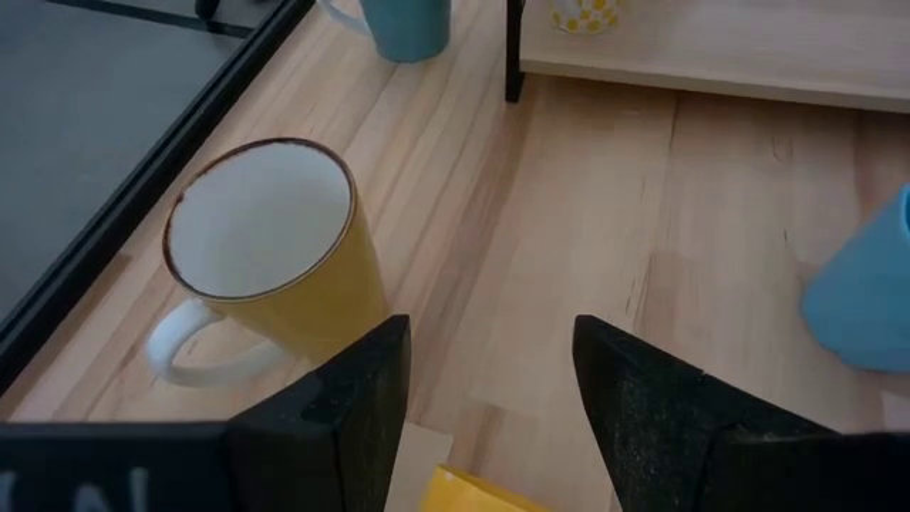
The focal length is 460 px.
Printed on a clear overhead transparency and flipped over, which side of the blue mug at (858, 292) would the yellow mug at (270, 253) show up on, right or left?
right
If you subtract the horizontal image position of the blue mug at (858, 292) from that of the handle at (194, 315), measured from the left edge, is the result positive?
no
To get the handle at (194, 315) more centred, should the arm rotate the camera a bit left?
yes
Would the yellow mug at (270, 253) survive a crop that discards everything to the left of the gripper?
no
